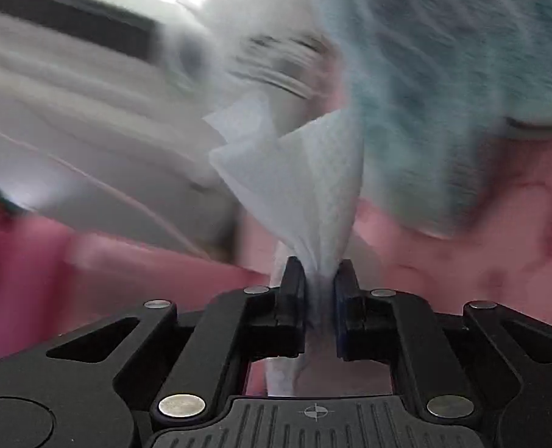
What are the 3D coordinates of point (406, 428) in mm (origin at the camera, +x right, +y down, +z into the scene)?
(17, 28, 56)

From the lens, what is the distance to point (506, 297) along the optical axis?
12.3 centimetres

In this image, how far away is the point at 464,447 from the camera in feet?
0.165

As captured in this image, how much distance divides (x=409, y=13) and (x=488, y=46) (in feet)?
0.080

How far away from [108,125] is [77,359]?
47.1 cm

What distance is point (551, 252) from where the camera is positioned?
110 mm

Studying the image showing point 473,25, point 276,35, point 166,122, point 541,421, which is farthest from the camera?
point 166,122

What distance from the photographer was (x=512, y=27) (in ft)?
0.339

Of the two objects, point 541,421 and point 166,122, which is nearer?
point 541,421

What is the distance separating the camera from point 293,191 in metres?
0.124

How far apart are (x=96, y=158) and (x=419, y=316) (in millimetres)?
525

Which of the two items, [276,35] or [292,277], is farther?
[276,35]

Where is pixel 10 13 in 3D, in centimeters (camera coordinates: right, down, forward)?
(-35.1, -25.7, 46.8)

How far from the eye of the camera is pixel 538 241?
0.380 ft

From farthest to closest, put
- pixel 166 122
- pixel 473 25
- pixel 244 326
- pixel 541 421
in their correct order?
pixel 166 122 > pixel 473 25 > pixel 244 326 > pixel 541 421

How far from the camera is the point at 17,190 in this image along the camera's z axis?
58.9 centimetres

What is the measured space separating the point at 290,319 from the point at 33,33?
0.553 metres

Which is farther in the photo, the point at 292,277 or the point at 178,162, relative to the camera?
the point at 178,162

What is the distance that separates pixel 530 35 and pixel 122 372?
0.413 ft

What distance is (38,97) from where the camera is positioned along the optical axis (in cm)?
46.9

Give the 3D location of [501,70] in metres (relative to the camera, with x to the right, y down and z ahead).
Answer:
(0.063, -0.042, 0.111)

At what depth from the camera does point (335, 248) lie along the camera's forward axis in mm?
122

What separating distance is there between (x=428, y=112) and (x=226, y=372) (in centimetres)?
10.5
